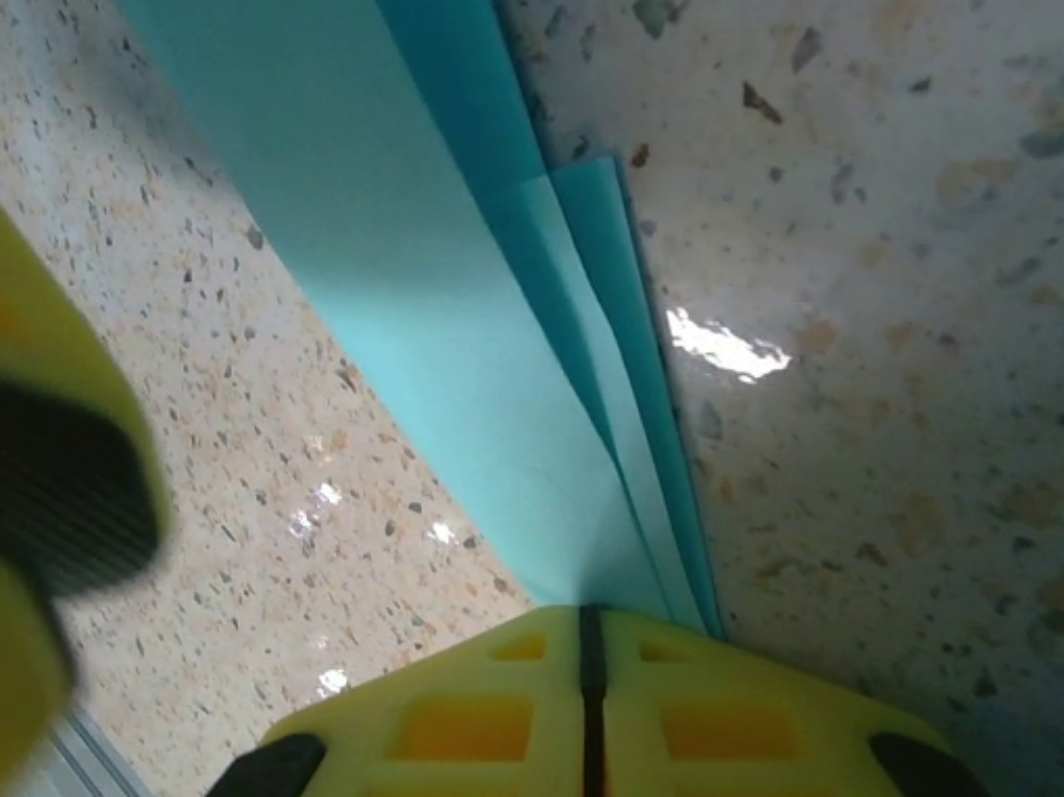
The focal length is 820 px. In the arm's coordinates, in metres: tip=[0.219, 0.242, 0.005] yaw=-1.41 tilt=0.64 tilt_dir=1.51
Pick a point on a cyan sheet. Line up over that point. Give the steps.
Cyan sheet: at (313, 11)
Going straight down, the gripper lands at: (603, 640)
Error right in the image ≈ -0.031 m
Error up in the image ≈ 0.069 m
Image right, in the arm's axes = (cos(yaw), sin(yaw)) = (cos(-1.41), sin(-1.41)) = (0.160, -0.987)
Image up, in the arm's axes = (-sin(yaw), cos(yaw)) = (0.987, 0.160)
Move = error right × image right + error up × image up = -0.031 × (0.160, -0.987) + 0.069 × (0.987, 0.160) = (0.063, 0.042) m
Goal = tip + move = (0.219, 0.242) + (0.063, 0.042) = (0.282, 0.284) m
Length of the move = √(0.063² + 0.042²) = 0.076 m
Lined up before the move (within 0.02 m)? 0.076 ≥ 0.02, so no
